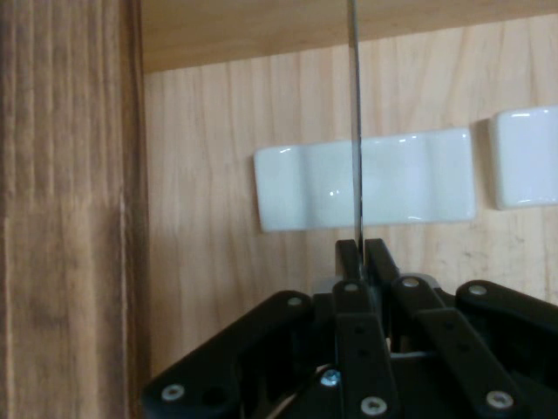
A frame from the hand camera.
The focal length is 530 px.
Say the depth of pixel (80,203). Use mm. Digits only.
=> 189
Say the depth of pixel (90,133). Use mm. Digits only.
=> 190
Say the depth of pixel (214,37). Use mm. Digits only.
=> 265
Say the depth of pixel (335,42). Use mm. Digits only.
=> 273
Say the depth of pixel (512,188). Use mm. Digits only.
=> 239
Say the depth of pixel (149,13). Use mm. Digits only.
=> 239
